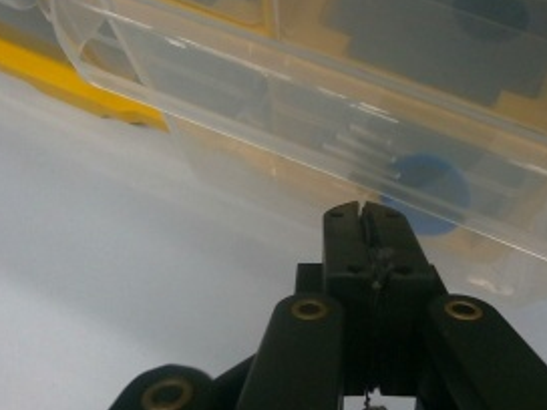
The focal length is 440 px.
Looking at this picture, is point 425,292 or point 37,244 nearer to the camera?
point 425,292

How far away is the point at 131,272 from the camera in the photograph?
27.1cm

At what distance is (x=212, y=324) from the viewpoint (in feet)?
0.838

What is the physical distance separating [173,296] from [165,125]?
106 mm

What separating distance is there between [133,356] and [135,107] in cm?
15.1

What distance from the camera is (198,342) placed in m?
0.252

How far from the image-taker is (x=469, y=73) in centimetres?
14.4

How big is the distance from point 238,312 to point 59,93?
19.1 cm

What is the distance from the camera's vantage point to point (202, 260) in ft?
0.887

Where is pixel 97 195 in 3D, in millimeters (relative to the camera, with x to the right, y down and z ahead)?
(-112, -6, 292)

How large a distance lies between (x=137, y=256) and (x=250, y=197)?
0.253ft

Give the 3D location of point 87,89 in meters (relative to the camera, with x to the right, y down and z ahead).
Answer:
(-0.118, -0.074, 0.294)

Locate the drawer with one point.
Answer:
[294,105]

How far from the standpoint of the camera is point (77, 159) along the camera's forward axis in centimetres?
30.3

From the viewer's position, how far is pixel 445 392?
69 mm

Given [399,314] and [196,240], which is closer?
[399,314]

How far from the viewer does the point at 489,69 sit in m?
0.139

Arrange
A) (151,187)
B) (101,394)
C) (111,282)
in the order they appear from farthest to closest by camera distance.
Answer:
1. (151,187)
2. (111,282)
3. (101,394)
